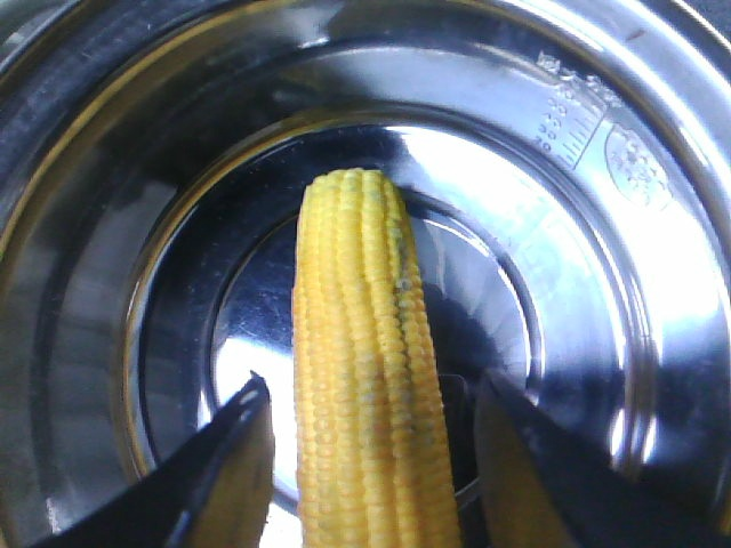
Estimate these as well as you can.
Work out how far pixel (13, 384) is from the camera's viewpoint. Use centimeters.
I'd estimate 17.1 centimeters.
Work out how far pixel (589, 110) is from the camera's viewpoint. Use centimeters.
I'd estimate 16.6 centimeters.
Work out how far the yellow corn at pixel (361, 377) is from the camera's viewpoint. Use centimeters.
I'd estimate 16.4 centimeters.
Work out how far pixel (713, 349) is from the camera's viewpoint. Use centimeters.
I'd estimate 14.5 centimeters.
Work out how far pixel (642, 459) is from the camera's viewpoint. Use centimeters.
I'd estimate 16.6 centimeters.
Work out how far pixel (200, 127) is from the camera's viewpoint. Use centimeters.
I'd estimate 20.7 centimeters.
